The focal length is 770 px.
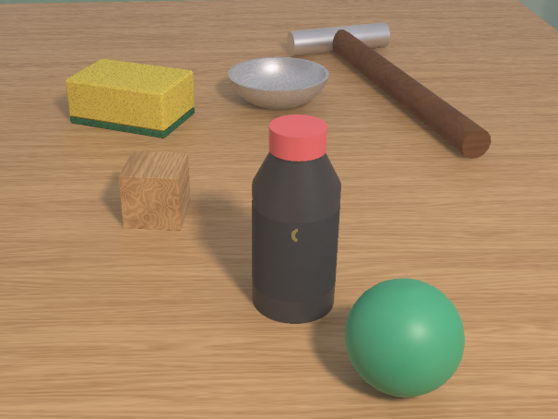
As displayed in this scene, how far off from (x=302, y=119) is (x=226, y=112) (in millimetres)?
303

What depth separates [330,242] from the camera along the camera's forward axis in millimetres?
413

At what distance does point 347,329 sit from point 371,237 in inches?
5.79

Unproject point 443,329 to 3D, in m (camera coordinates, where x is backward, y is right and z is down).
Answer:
(-0.353, 0.074, 0.054)

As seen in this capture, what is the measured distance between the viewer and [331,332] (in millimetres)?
423

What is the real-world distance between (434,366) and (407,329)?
22 mm

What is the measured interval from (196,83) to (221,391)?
1.451 ft

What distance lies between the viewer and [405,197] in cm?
56.1

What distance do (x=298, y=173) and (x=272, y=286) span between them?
0.225 feet

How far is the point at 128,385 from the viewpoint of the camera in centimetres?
38.2

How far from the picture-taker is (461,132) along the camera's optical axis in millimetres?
611

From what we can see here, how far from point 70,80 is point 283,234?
332 millimetres

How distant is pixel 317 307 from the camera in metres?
0.43

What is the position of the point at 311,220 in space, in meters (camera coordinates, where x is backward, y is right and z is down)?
(-0.398, 0.017, 0.005)

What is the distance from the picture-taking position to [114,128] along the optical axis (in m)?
0.66

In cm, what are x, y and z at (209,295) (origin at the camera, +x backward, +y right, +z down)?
(-45.0, -4.1, 5.1)

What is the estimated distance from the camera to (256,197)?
404 millimetres

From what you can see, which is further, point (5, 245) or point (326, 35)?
point (326, 35)

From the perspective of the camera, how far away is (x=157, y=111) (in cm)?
63.4
